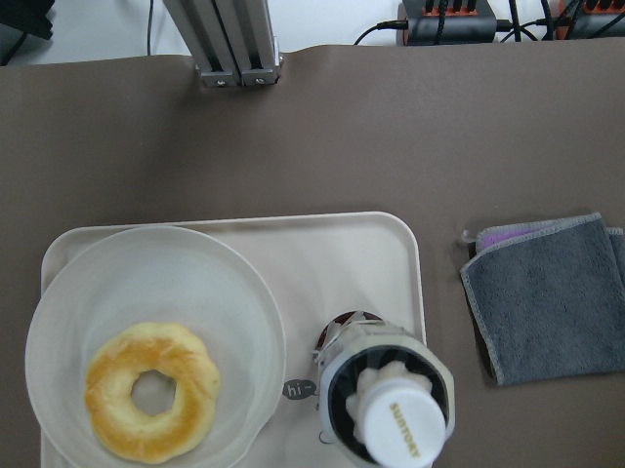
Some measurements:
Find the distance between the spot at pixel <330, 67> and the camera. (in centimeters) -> It's about 40 centimeters away.
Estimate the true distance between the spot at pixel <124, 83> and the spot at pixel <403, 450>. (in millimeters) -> That's roughly 374 millimeters.
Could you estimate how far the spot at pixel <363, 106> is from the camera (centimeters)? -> It's about 40 centimeters away.
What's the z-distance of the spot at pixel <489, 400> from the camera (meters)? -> The spot at pixel <489, 400> sits about 0.36 meters away.
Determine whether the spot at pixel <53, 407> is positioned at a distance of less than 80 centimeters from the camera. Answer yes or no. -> Yes.
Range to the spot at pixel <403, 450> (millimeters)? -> It's about 167 millimeters away.
